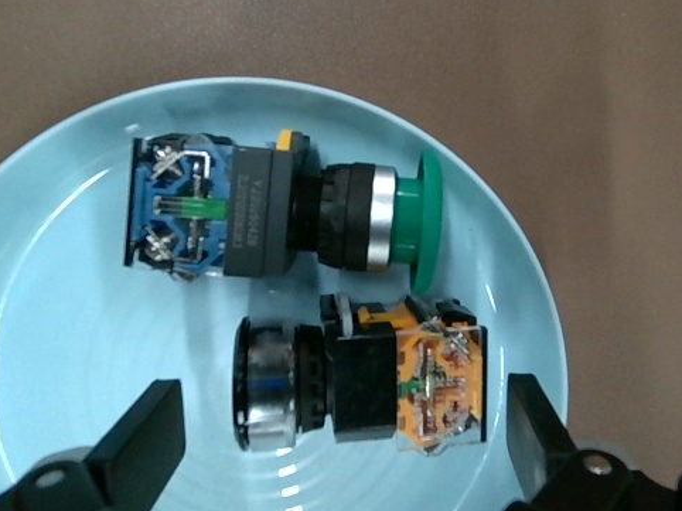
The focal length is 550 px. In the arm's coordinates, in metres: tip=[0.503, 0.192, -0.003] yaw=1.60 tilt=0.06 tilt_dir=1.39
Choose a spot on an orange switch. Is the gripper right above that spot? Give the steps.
Orange switch: at (371, 388)
Going straight down, the gripper lands at: (347, 387)
Gap right in the image ≈ 0.006 m
Gap up in the image ≈ 0.011 m
Image right, in the arm's axes = (cos(yaw), sin(yaw)) = (cos(1.60), sin(1.60)) = (-0.029, 1.000)
Image up, in the arm's axes = (-sin(yaw), cos(yaw)) = (-1.000, -0.029)
Move = gap right × image right + gap up × image up = 0.006 × (-0.029, 1.000) + 0.011 × (-1.000, -0.029) = (-0.011, 0.006) m
Goal = tip + move = (0.503, 0.192) + (-0.011, 0.006) = (0.492, 0.198) m
Length of the move = √((-0.011)² + 0.006²) = 0.013 m
Lined up (within 0.02 m)? 0.013 < 0.02, so yes
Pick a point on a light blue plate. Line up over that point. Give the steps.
Light blue plate: at (10, 317)
Going straight down, the gripper lands at: (347, 387)
Gap right in the image ≈ -0.098 m
Gap up in the image ≈ 0.025 m
Image right, in the arm's axes = (cos(yaw), sin(yaw)) = (cos(1.60), sin(1.60)) = (-0.029, 1.000)
Image up, in the arm's axes = (-sin(yaw), cos(yaw)) = (-1.000, -0.029)
Move = gap right × image right + gap up × image up = -0.098 × (-0.029, 1.000) + 0.025 × (-1.000, -0.029) = (-0.022, -0.099) m
Goal = tip + move = (0.503, 0.192) + (-0.022, -0.099) = (0.481, 0.093) m
Length of the move = √((-0.022)² + (-0.099)²) = 0.101 m
Lined up before moving (within 0.02 m)? 0.101 ≥ 0.02, so no
